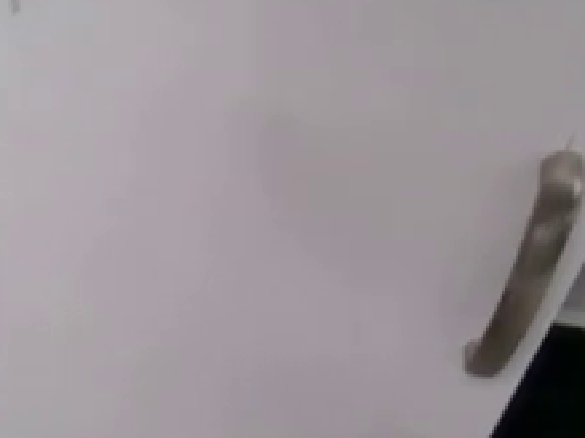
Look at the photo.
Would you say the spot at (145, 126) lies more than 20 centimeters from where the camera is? Yes
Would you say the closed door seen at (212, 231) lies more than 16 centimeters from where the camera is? Yes
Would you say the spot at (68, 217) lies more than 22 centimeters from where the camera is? Yes
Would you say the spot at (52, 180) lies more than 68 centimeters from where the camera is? No
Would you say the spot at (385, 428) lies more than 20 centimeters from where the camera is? Yes
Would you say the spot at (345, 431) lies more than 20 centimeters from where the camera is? Yes
